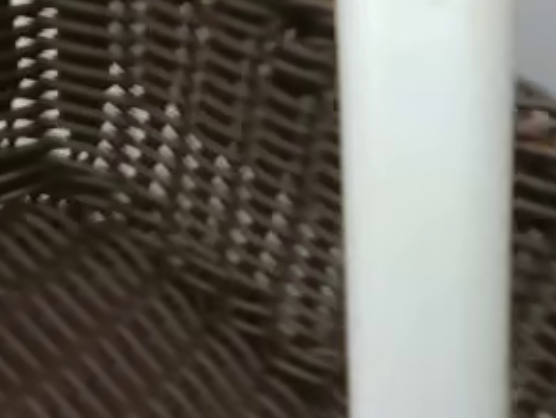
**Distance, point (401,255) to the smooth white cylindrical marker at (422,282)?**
My estimate is 0.3 cm.

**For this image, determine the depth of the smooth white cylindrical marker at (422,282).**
Around 10.0 cm.

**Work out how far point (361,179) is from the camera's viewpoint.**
It's about 10.0 cm away.

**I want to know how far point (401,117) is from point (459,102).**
~0.5 cm

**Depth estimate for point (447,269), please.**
I'd estimate 9.9 cm.

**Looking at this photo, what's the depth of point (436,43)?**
Maybe 9.5 cm.

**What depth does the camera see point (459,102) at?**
I'd say 9.6 cm.

